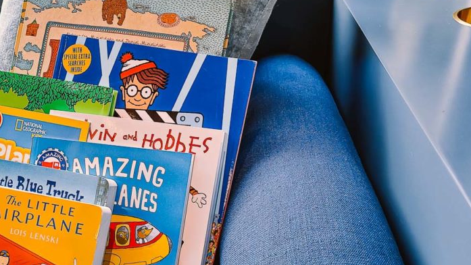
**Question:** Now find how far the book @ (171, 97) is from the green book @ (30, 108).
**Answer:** 0.175 m

